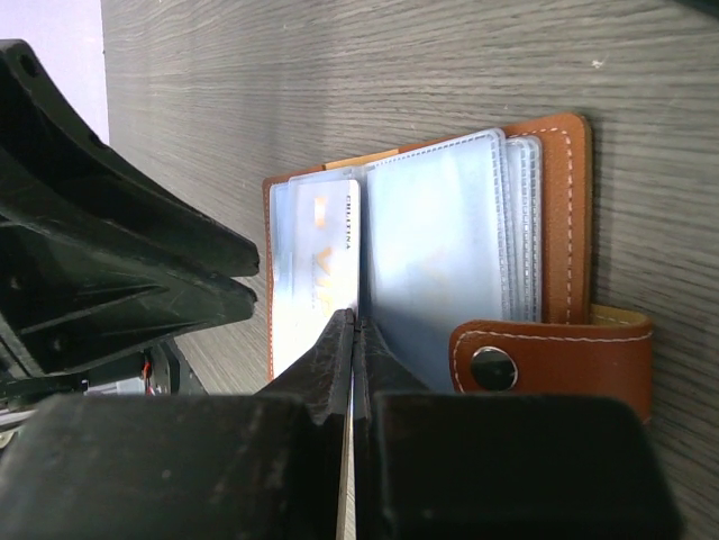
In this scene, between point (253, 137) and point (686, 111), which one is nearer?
point (686, 111)

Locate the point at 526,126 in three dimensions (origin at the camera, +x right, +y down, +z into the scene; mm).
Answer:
(39, -34, 103)

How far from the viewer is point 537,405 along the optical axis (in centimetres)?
3.4

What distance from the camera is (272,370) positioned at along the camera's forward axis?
9.04 inches

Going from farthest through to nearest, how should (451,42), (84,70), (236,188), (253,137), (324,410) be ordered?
(84,70), (236,188), (253,137), (451,42), (324,410)

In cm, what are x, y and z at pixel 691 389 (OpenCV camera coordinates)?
(6.4, 2.3, 8.4)

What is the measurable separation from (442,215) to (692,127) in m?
0.056

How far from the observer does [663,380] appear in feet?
0.288

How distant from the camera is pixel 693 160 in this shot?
80mm

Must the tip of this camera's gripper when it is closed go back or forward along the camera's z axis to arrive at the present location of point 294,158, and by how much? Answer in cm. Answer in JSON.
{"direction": "forward", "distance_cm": 4.8}

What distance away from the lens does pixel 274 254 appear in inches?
8.07

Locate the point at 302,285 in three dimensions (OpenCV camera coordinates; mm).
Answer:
(-24, 6, 184)

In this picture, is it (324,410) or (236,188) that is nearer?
(324,410)

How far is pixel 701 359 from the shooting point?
8.2 cm

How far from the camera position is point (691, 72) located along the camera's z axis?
0.079 m

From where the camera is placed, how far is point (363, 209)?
148 mm

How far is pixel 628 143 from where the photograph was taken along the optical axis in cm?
8.9

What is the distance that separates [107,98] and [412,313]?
62.8 cm

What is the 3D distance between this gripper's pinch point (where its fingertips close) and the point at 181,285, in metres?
0.069

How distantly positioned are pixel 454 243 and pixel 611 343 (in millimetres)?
46

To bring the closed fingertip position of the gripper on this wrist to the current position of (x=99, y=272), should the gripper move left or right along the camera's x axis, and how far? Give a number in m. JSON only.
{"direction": "left", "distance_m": 0.091}

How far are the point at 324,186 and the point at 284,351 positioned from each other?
0.082m

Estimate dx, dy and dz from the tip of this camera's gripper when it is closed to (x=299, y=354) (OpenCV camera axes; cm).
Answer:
(-2.4, 1.9, 4.1)

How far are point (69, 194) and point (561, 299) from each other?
6.82 inches

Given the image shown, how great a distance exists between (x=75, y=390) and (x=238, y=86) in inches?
13.64

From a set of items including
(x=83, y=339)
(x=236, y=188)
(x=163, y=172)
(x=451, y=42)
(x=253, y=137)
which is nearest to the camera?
(x=451, y=42)
